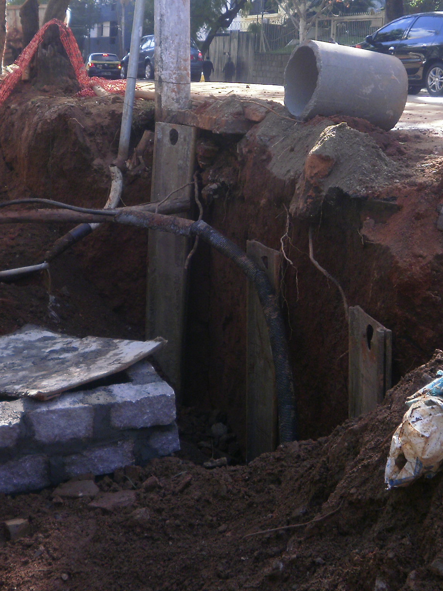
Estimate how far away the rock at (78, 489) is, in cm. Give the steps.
Edge pixels: (53, 491), (99, 488)
True size ≈ 24.5 cm
Size in pixels = √((99 − 53)² + (491 − 488)²) = 46 px
Focal length ≈ 690 px
Distance from the camera = focal length × true size ÷ size in pixels = 690 × 24.5 ÷ 46 = 367.5 cm
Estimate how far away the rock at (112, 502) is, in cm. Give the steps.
Edge pixels: (88, 505), (135, 499)
True size ≈ 24.5 cm
Size in pixels = √((135 − 88)² + (505 − 499)²) = 47 px
Distance from the camera = focal length × true size ÷ size in pixels = 690 × 24.5 ÷ 47 = 359.7 cm
